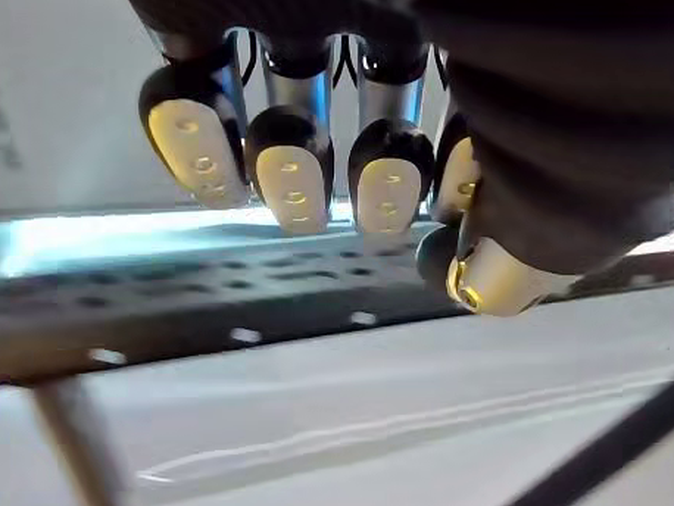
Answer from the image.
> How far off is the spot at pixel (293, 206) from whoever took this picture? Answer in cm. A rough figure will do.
12 centimetres
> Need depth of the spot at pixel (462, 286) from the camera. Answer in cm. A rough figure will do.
10 centimetres
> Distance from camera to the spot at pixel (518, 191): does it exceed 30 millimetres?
yes
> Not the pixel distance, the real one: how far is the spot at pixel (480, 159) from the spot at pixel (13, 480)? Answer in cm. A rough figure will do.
21 centimetres
